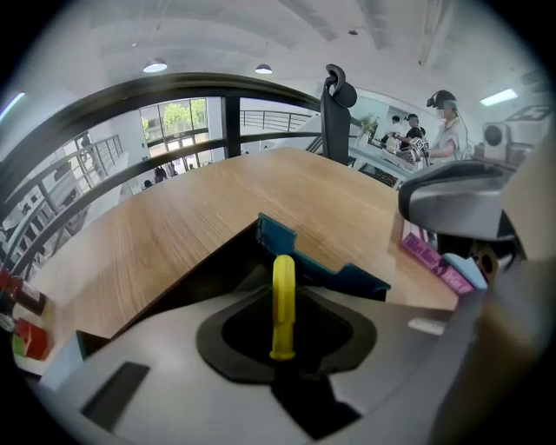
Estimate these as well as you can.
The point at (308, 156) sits 46.7 centimetres from the camera.
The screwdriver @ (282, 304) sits 9.4 centimetres from the camera.
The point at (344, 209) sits 23.2 centimetres from the camera.
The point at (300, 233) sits 18.0 centimetres from the camera.
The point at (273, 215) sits 20.1 centimetres from the camera.
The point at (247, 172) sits 30.0 centimetres from the camera.
